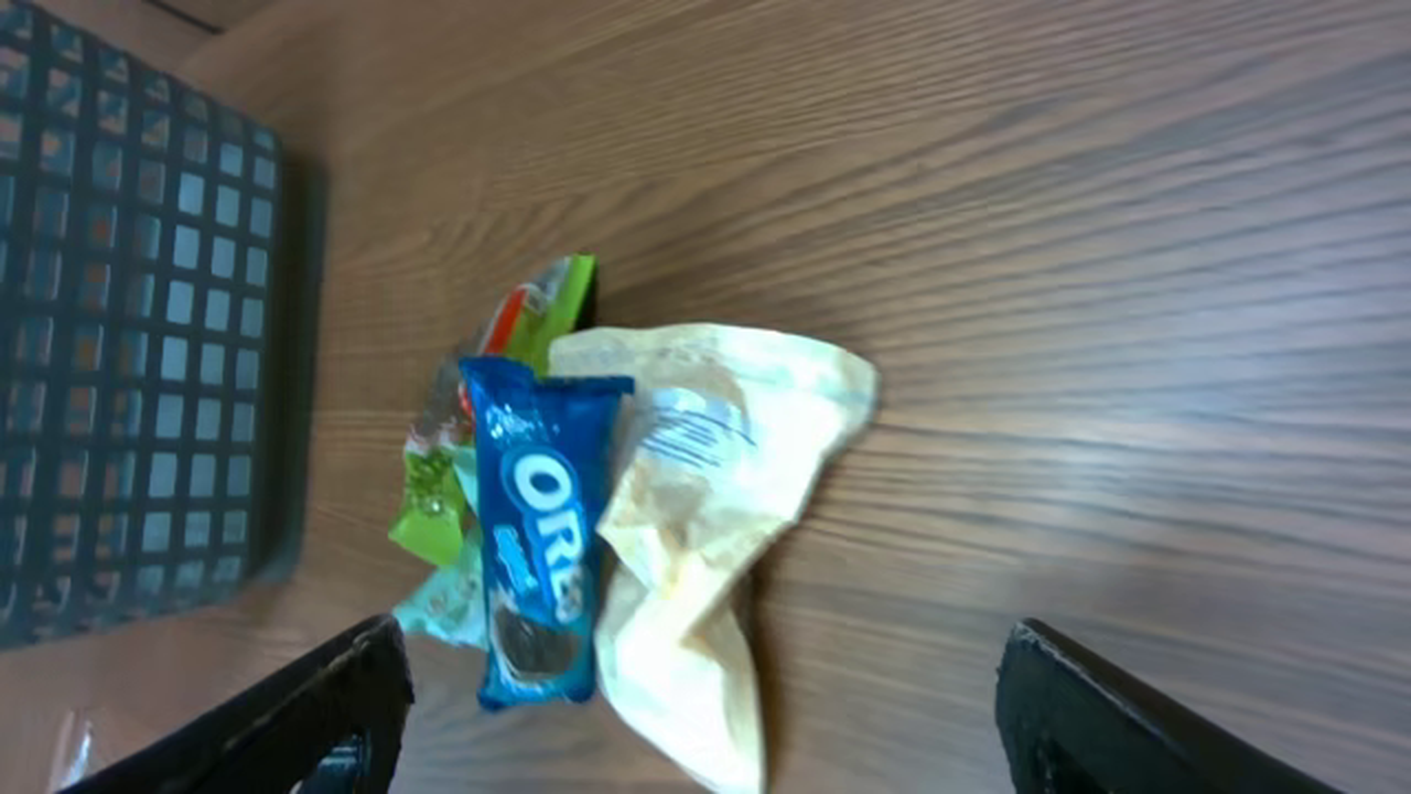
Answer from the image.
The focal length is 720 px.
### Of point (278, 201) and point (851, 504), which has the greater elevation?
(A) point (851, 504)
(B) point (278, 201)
(B)

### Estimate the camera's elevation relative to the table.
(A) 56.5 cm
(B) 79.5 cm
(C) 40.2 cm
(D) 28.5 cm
(D)

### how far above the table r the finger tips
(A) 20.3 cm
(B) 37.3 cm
(A)

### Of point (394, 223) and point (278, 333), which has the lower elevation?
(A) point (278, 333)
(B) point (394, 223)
(B)

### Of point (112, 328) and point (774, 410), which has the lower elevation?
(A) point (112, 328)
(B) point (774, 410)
(B)

